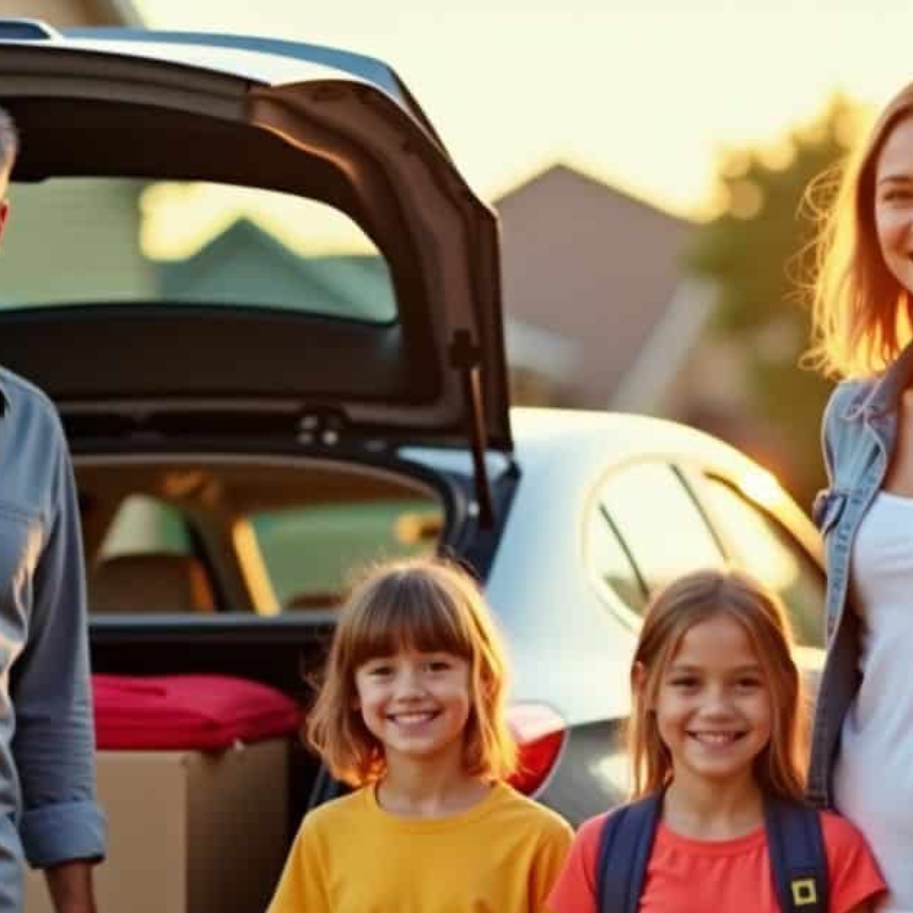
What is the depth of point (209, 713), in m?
4.516
